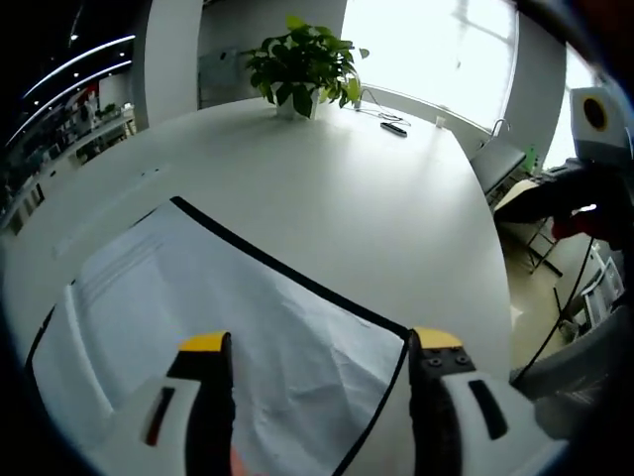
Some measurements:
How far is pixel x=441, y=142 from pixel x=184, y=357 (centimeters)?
98.4 cm
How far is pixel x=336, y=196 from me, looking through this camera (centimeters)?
27.1 cm
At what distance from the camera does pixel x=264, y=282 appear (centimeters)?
15.4 cm
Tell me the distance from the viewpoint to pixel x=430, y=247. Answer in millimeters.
221 mm
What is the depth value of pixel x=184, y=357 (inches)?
2.7 in
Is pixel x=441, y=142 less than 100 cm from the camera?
yes
